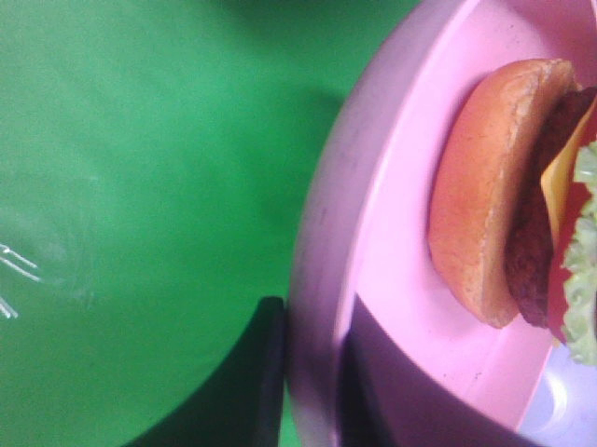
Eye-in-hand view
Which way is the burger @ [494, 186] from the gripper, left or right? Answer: right
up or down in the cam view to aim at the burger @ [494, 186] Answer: up
